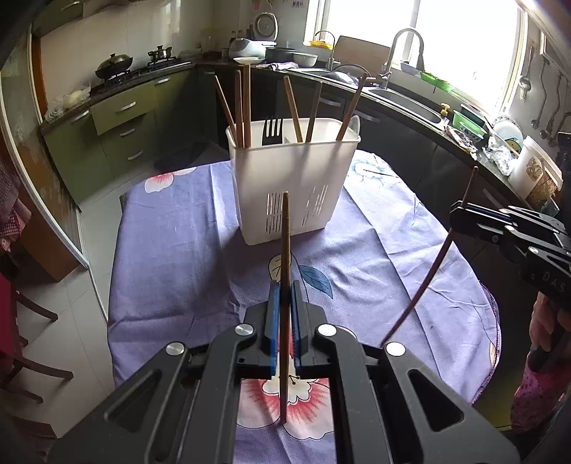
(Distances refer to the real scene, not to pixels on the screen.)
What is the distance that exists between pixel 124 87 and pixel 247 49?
866 millimetres

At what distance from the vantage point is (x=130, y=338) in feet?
0.665

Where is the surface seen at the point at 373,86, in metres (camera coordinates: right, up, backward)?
(0.481, 0.789, -0.911)

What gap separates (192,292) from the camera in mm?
258

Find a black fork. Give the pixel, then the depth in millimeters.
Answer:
(272, 130), 240 millimeters

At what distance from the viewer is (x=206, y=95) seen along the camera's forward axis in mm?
1362

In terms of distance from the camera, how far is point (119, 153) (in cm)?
122.9

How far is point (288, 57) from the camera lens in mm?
1021

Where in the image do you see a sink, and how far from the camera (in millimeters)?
[402,99], 890 millimeters

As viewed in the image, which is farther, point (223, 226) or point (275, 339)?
point (223, 226)

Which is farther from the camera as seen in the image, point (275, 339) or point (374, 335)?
point (374, 335)

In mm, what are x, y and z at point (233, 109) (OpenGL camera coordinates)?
(-340, 840, -1288)

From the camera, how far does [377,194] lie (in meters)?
0.416

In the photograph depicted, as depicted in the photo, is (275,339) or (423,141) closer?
(275,339)

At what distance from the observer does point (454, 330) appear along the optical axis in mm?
239

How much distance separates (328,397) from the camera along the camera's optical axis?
19.0 cm

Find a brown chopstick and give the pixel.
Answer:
[284,250]

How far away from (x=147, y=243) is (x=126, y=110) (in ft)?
4.515

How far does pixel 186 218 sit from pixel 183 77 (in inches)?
61.68

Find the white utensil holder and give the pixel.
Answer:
(296, 186)

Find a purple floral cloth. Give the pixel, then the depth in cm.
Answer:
(171, 250), 29.4 cm

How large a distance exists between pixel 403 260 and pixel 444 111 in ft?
3.371
